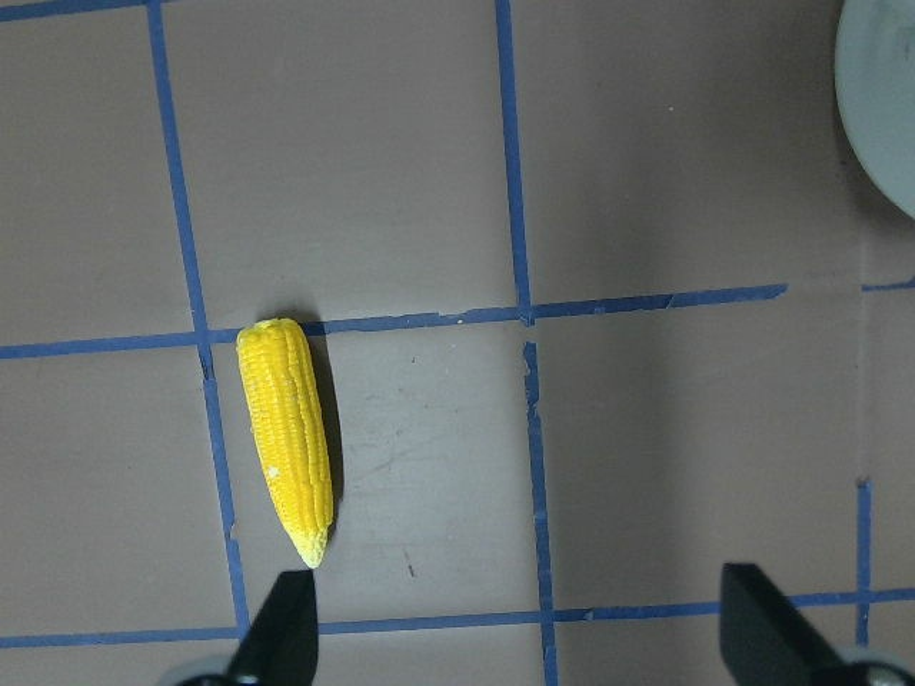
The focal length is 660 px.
Query: Question for the scene: gripper goes 30 inches ahead in its facing direction — is the corn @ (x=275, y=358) still beyond it?
Options: No | Yes
Result: No
Query: How far sideways must you move the gripper to be aligned with the corn?
Options: 5.6 inches to the right | 5.6 inches to the left
Result: 5.6 inches to the left
Query: Determine, in the wrist camera frame, whether the TCP must shift up or down to point straight at the corn.
Options: down | up
Result: up
